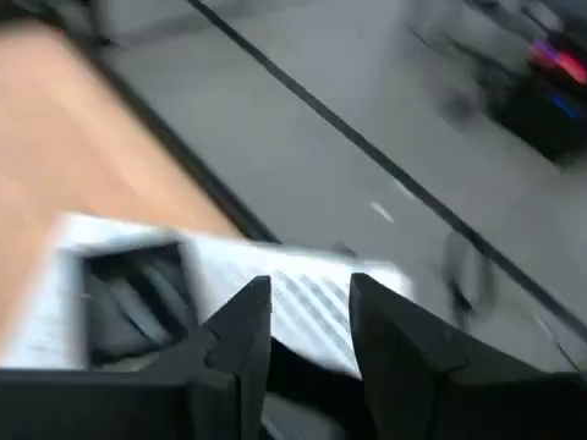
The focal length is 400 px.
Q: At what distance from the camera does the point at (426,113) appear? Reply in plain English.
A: Along the camera's viewing axis, the point at (426,113) is 2.09 meters out.
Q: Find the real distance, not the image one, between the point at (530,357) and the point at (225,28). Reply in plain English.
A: distance from the point at (530,357) to the point at (225,28) is roughly 2.09 meters
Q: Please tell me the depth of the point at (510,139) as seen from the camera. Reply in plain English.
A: The distance between the lens and the point at (510,139) is 2.11 meters.
